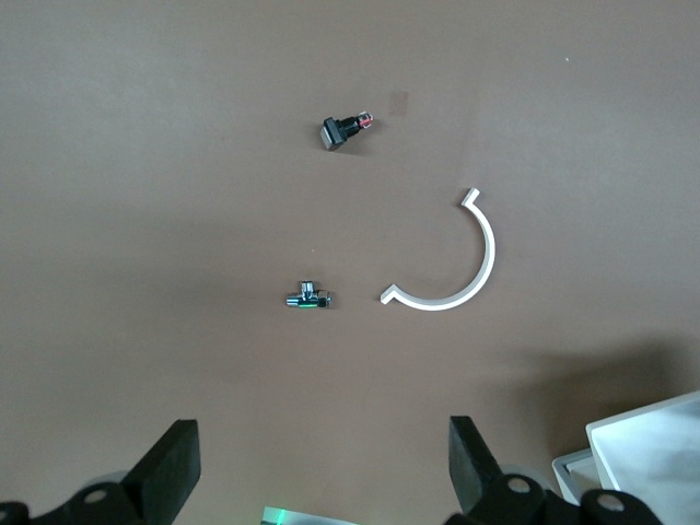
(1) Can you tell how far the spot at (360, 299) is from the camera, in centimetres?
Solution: Approx. 59.8 centimetres
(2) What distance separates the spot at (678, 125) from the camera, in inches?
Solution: Approx. 20.9 inches
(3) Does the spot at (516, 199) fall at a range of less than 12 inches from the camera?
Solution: Nope
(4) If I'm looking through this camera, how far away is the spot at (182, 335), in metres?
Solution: Approx. 0.622 metres
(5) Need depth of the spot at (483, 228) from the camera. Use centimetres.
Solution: Approx. 55.8 centimetres
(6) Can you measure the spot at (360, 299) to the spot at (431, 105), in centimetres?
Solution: Approx. 27.3 centimetres
